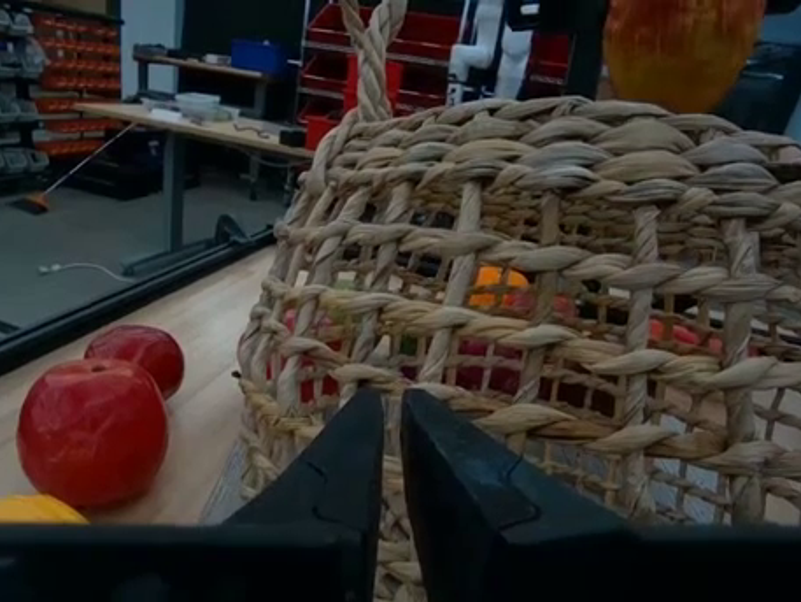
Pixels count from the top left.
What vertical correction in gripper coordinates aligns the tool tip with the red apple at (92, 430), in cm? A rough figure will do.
down 9
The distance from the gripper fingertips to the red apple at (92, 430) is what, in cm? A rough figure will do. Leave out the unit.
23
